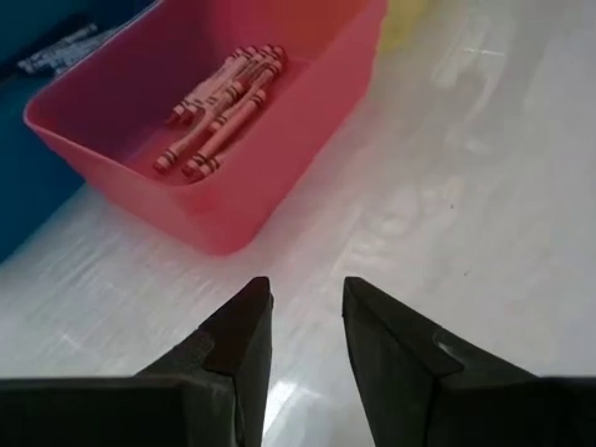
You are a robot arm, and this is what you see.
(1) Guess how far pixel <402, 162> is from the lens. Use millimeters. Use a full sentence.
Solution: In camera coordinates, pixel <402, 162> has a depth of 237 millimeters.
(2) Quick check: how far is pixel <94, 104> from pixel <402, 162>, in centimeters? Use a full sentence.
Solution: distance from pixel <94, 104> to pixel <402, 162> is roughly 18.4 centimeters
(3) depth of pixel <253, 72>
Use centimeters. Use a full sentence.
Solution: The estimated depth of pixel <253, 72> from the camera is 28.6 centimeters.
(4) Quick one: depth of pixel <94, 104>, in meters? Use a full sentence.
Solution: Looking through the camera, pixel <94, 104> is about 0.230 meters away.
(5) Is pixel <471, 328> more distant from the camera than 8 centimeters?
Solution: Yes.
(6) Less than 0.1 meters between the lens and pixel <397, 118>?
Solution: No.
